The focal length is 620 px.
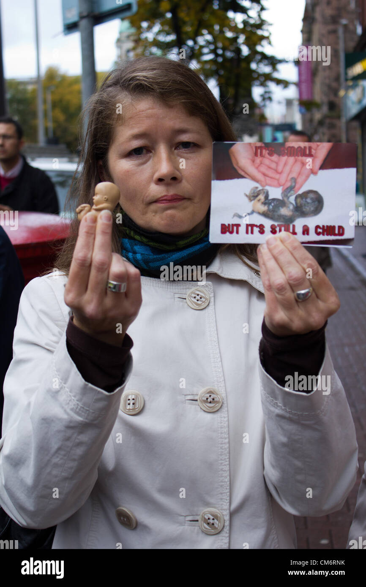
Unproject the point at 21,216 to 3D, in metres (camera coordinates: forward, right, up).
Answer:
(3.55, -0.92, 0.44)

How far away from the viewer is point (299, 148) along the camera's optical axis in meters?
1.44

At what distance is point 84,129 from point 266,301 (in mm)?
1085

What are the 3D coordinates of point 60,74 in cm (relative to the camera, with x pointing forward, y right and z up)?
(6091, -1198, 2146)

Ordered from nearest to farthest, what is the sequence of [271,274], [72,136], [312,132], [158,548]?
[271,274], [158,548], [312,132], [72,136]

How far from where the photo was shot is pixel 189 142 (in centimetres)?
164

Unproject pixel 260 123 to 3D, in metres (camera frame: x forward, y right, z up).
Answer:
(14.53, 1.82, 3.99)

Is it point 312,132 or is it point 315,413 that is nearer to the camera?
point 315,413

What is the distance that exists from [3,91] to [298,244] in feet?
24.1

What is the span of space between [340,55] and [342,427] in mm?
27412

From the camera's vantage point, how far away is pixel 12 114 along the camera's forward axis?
5656 centimetres

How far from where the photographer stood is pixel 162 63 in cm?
181

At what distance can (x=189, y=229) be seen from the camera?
5.45 feet

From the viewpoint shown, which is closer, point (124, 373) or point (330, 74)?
point (124, 373)

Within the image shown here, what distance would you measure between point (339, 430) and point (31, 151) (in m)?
14.0

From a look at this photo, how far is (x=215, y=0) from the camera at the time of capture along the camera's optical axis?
424 inches

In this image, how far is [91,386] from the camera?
4.20 feet

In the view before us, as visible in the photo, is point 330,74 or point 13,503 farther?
point 330,74

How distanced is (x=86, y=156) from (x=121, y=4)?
258 centimetres

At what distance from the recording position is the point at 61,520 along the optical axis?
4.74 feet

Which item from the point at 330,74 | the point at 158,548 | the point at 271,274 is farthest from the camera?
the point at 330,74

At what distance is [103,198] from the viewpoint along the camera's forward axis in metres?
1.31
